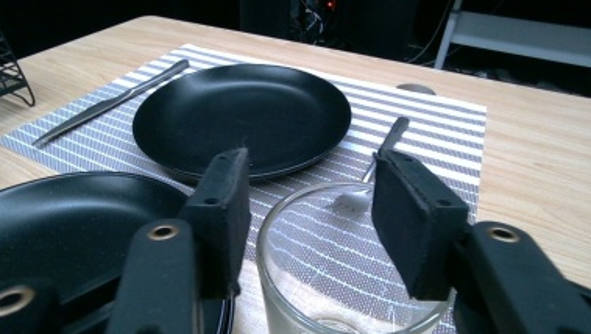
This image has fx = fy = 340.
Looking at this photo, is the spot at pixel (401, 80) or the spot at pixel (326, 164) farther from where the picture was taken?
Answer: The spot at pixel (401, 80)
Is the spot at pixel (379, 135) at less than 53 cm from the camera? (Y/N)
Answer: Y
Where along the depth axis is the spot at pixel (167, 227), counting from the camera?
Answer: 7.2 cm
